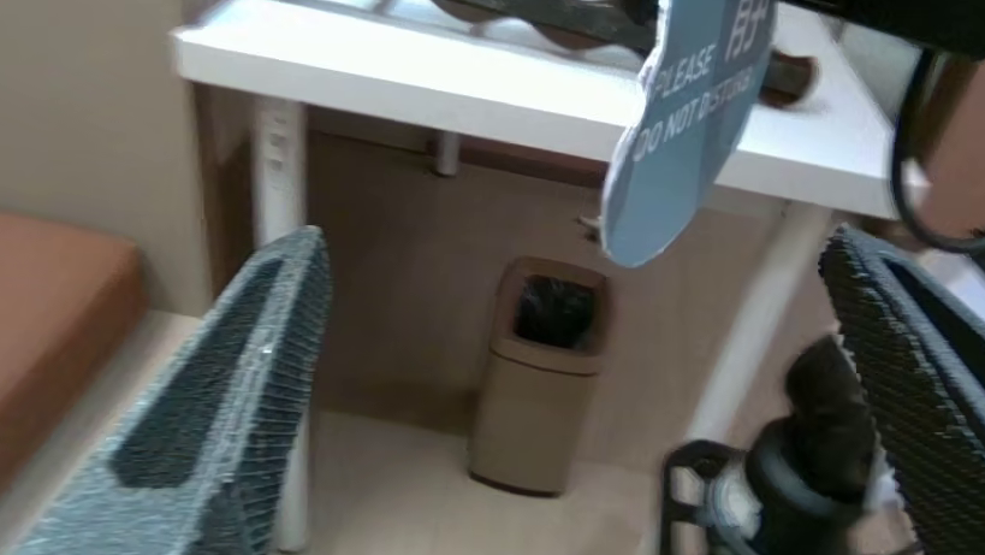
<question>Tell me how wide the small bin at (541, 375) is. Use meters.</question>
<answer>0.150 m</answer>
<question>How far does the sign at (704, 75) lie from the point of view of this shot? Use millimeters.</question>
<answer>161 mm</answer>
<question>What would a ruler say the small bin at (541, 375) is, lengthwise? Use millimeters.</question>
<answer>353 mm</answer>
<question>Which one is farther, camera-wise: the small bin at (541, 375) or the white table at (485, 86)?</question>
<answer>The small bin</answer>
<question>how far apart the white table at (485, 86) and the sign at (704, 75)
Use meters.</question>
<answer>0.459 m</answer>
